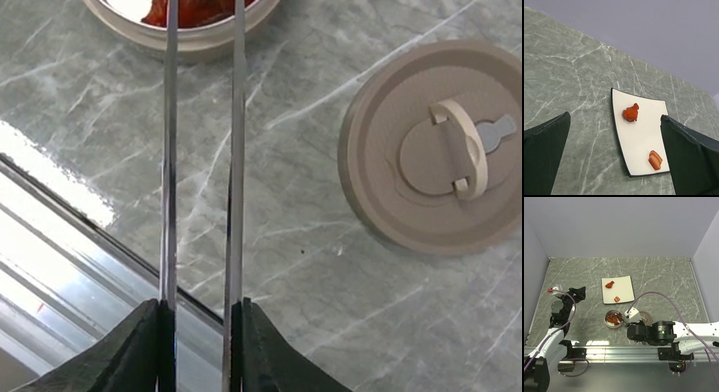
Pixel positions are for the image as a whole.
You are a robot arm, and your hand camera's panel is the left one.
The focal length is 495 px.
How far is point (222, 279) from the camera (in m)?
0.294
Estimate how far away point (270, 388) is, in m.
0.084
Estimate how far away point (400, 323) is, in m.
0.298
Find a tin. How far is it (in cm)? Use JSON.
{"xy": [182, 40], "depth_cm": 23.4}
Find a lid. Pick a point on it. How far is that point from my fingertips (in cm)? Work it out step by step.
Where the fingertips would meet: pixel (198, 315), depth ≈ 14.9 cm
Lid: pixel (448, 146), depth ≈ 26.5 cm
Forward = object depth - fingertip depth = 26.5 - 14.9 = 11.6 cm
Right of the fingertips ≈ 13.1 cm
Down from the fingertips ≈ -7.6 cm
Total distance = √(forward² + right² + down²) = √(11.6² + 13.1² + (-7.6)²) = 19.1 cm
